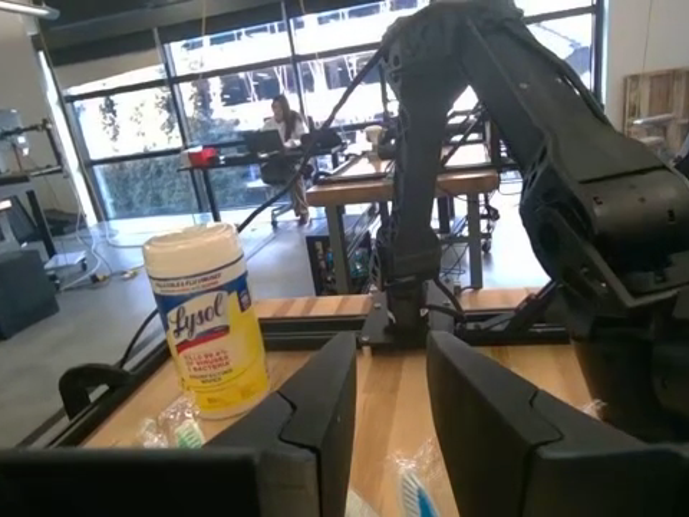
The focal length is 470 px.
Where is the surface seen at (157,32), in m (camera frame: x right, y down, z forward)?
(-1.890, -2.283, 4.717)

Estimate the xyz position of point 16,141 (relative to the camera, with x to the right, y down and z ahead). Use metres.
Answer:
(-2.715, -0.968, 3.871)

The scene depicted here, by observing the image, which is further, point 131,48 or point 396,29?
point 131,48

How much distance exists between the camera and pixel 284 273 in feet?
11.385

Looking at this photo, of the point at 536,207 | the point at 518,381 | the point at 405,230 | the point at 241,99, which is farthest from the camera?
the point at 241,99

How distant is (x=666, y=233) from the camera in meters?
0.222

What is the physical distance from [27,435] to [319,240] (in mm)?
1624

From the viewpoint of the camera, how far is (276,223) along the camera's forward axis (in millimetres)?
4656

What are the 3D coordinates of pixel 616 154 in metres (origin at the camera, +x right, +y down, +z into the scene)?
(0.146, -0.056, 0.246)

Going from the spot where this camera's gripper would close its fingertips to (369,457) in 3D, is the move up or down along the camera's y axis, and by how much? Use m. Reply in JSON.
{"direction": "down", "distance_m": 0.175}

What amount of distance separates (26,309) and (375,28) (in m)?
3.655

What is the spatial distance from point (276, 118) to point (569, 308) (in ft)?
14.439

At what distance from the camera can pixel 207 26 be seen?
459.7 centimetres

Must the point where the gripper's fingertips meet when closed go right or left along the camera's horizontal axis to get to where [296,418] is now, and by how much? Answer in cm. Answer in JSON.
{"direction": "left", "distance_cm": 1.9}

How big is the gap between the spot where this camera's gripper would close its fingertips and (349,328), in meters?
0.591

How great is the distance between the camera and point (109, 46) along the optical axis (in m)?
4.889

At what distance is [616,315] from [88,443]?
57.2cm

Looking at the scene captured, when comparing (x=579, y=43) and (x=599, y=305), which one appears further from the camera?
(x=579, y=43)

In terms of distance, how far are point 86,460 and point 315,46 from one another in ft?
15.887

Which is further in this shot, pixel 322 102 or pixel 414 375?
pixel 322 102

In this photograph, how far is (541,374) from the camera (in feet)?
1.765

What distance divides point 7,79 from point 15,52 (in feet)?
1.027

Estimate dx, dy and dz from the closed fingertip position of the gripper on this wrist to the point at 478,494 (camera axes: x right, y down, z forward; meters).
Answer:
(0.010, 0.019, -0.034)

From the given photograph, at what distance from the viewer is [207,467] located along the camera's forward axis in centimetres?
3.5

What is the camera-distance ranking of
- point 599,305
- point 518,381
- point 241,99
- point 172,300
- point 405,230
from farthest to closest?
1. point 241,99
2. point 405,230
3. point 172,300
4. point 599,305
5. point 518,381

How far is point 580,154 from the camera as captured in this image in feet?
0.805

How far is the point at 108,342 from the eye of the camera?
2865 mm
